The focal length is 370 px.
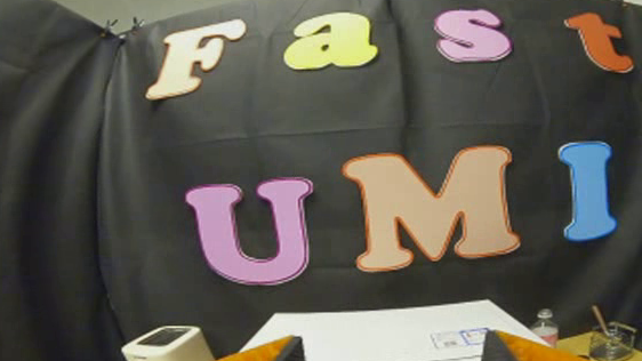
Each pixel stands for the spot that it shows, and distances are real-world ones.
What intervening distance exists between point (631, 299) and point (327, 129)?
2.891 ft

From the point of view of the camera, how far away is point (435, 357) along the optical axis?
393mm

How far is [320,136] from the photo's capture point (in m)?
0.782

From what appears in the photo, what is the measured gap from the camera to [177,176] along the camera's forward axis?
2.746ft

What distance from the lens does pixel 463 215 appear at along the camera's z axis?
2.337 feet

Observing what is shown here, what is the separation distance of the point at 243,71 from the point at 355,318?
0.670 m

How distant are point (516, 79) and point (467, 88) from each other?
12.6 centimetres

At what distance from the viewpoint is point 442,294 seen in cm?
70.5

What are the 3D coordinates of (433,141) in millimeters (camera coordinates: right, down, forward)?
(235, -97, 738)

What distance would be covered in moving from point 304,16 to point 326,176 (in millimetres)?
460

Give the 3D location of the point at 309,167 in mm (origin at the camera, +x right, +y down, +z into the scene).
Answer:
(-26, -32, 780)

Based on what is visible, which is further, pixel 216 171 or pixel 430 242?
pixel 216 171

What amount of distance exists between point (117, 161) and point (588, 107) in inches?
46.25

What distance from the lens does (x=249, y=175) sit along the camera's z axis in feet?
2.638

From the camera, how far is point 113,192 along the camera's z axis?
2.696 feet

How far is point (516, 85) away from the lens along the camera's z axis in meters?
0.714

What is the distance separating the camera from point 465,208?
713mm

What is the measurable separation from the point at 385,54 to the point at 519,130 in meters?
0.358

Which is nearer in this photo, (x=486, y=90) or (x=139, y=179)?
(x=486, y=90)

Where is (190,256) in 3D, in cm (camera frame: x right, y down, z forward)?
(-31.7, 19.8, 81.2)
